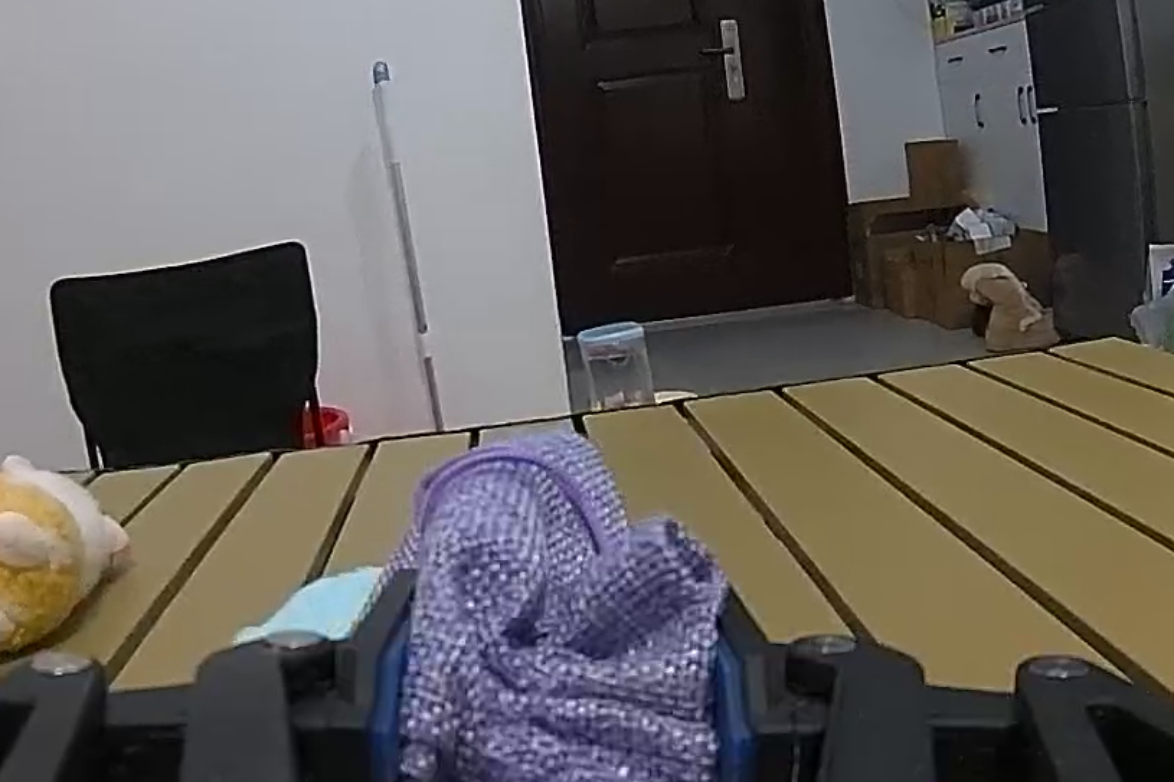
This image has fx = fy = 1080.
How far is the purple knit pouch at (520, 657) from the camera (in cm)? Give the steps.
Real size: about 3.3 cm
Edge pixels: (406, 653), (716, 666)
Size in the image = sqrt((716 - 406)^2 + (666 - 653)^2) = 310 px
Distance = focal length * real size / size in the image = 1080 * 3.3 / 310 = 11.5 cm
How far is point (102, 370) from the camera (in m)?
1.306
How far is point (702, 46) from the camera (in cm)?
401.0
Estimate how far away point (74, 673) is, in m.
0.085
